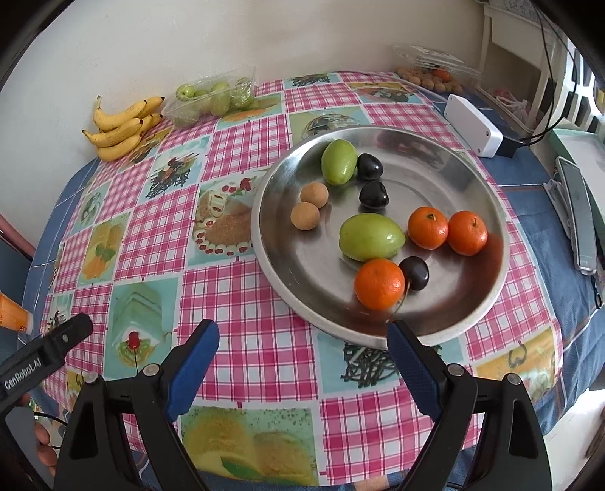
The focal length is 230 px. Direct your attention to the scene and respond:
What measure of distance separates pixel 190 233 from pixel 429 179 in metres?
0.269

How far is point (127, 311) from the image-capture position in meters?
0.201

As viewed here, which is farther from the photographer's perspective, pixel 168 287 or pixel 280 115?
pixel 280 115

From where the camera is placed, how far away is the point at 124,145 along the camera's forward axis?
365 mm

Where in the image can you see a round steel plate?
[287, 287]

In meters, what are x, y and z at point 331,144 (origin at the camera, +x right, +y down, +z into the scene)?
(0.030, -0.118, 0.215)

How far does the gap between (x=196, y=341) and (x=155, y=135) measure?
52.3cm

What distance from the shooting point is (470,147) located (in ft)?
0.778

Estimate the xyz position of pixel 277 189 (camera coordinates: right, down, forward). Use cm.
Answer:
(-2.2, -6.6, 21.1)

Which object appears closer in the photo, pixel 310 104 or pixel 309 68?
pixel 310 104

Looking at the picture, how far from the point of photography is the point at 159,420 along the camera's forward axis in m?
0.044

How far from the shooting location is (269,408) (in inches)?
5.67

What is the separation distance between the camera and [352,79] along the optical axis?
0.360 m

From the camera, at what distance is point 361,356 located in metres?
0.155

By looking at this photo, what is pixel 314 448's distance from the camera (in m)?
0.124

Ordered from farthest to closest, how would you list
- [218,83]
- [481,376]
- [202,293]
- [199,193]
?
[218,83] → [199,193] → [202,293] → [481,376]

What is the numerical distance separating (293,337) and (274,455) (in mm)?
97

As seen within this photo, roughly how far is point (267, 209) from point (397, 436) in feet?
0.690

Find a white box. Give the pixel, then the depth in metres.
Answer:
(472, 126), 0.217 metres
